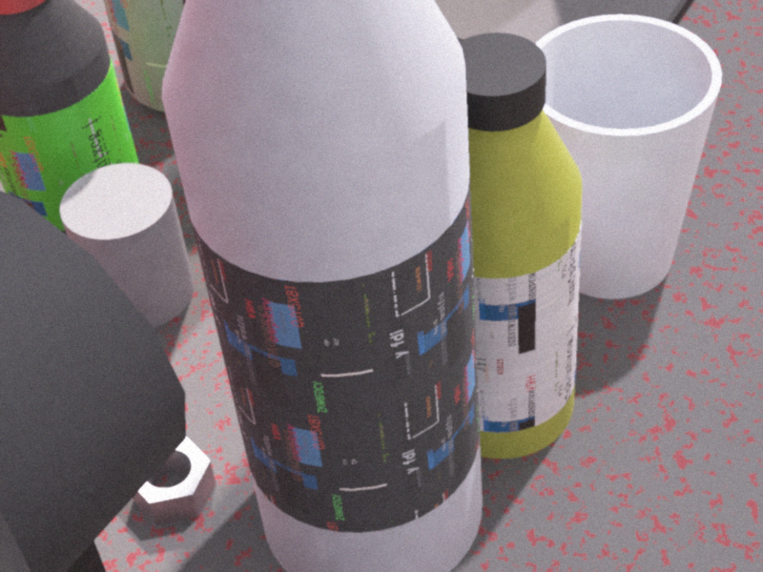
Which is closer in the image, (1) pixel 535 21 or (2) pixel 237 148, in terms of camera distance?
(2) pixel 237 148

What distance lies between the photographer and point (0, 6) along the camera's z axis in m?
0.505

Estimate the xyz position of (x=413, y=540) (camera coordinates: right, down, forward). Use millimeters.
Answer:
(10, 79, 433)

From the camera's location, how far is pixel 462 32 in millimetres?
651

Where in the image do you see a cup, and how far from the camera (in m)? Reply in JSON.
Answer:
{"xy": [635, 163], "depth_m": 0.477}

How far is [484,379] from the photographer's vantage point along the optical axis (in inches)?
18.08

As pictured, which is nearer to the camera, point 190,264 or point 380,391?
point 380,391

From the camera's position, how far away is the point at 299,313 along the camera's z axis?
35.4cm

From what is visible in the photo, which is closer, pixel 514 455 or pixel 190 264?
pixel 514 455

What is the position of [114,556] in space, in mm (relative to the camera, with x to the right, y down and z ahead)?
(-91, 92, 472)

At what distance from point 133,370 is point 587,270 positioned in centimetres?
30.7

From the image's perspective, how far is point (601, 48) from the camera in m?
0.520

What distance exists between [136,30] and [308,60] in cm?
31.2

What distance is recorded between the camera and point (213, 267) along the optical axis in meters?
0.363

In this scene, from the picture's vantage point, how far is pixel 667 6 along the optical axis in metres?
0.653

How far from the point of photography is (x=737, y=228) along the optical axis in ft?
1.839

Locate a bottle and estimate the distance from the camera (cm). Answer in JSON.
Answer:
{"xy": [521, 248], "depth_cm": 41.5}

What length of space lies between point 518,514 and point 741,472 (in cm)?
7.9

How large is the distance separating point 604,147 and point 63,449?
0.914 feet
